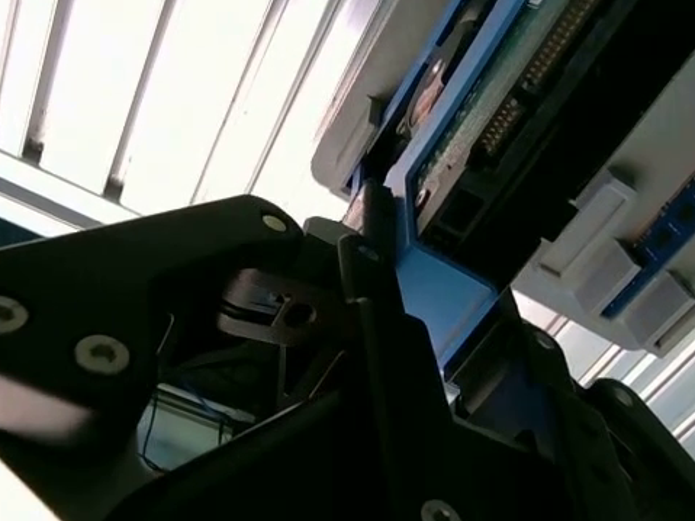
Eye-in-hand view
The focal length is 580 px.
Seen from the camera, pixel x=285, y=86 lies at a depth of 0.261 metres.
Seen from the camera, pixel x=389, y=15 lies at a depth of 0.239 metres.
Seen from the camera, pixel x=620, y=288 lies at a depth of 0.263 metres.
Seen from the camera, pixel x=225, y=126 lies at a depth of 0.272 metres.
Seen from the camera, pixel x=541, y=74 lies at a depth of 0.109 metres.
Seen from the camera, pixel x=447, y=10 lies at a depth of 0.224 metres.
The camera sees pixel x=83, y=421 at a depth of 0.066 metres.
